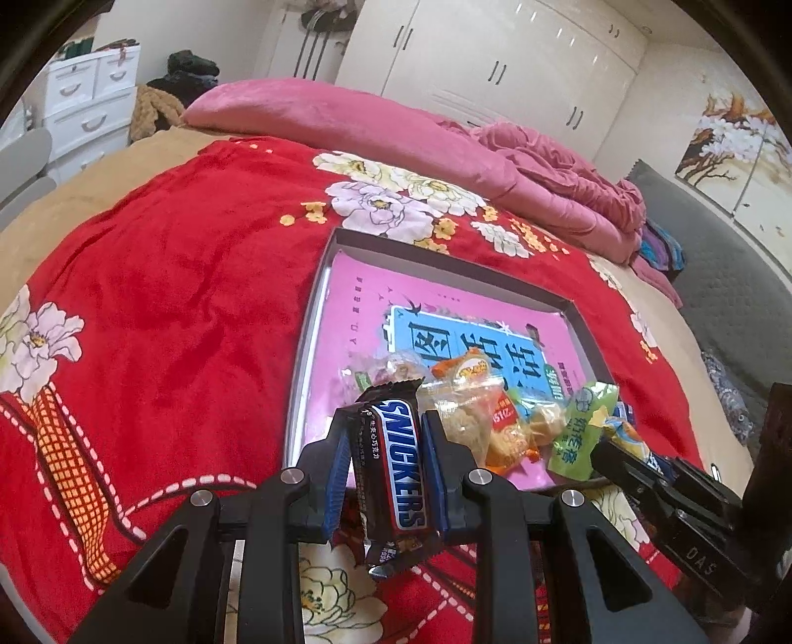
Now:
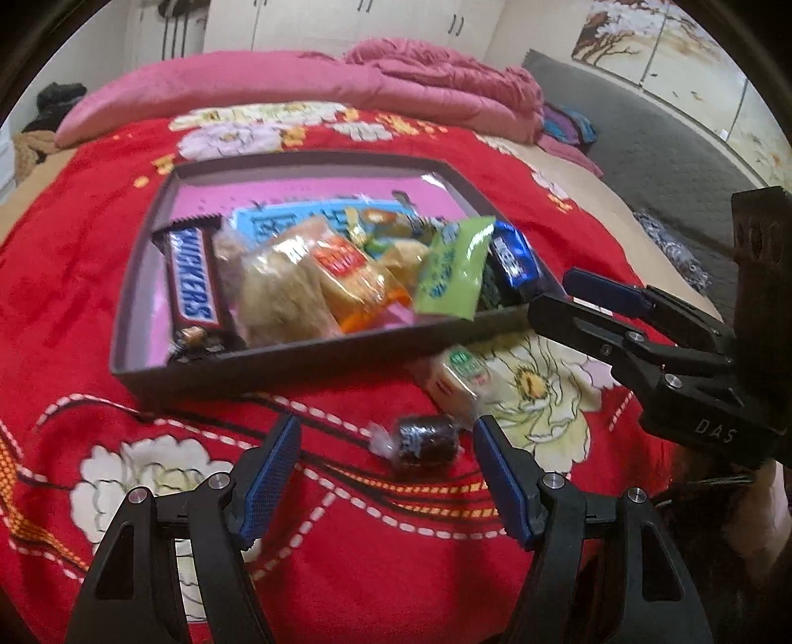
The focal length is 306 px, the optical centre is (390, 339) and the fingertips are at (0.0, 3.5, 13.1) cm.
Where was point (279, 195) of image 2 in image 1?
[433, 302]
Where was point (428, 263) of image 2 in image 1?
[562, 426]
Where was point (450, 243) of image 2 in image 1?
[582, 411]
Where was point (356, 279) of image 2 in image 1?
[507, 434]
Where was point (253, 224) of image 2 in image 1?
[411, 330]
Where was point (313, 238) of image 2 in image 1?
[477, 381]
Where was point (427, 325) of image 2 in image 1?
[556, 488]
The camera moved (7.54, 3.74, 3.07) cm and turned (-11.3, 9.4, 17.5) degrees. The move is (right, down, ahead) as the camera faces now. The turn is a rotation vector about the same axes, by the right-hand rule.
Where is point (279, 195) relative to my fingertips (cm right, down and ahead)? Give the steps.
Match in image 1: (433, 302)
Lens distortion: too large to triangulate
Depth: about 24.6 cm
Right of the camera: about -10.2 cm
Down from the camera: about -13.2 cm
From the fingertips = (right, down, depth) - fingertips = (-10.2, -13.2, 24.6) - (0.0, 3.5, 13.1) = (-10.2, -16.7, 11.5) cm
Between the fingers? no
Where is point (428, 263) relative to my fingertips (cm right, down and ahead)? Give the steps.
Match in image 1: (562, 426)
Lens distortion: too large to triangulate
Depth: about 19.2 cm
Right of the camera: about 2.5 cm
Down from the camera: about -4.9 cm
From the fingertips = (right, down, depth) - fingertips = (2.5, -4.9, 19.2) - (0.0, 3.5, 13.1) = (2.5, -8.4, 6.1) cm
Between the fingers? no
